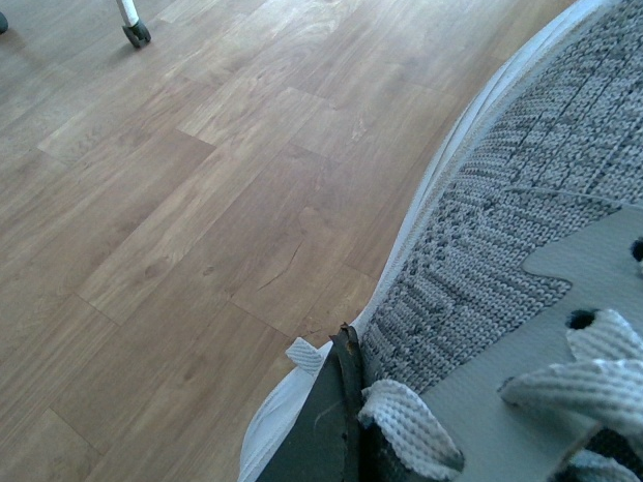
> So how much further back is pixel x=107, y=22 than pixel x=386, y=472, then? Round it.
About 99 cm
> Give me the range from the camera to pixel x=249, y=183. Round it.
About 69 cm
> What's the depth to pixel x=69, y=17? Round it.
About 109 cm
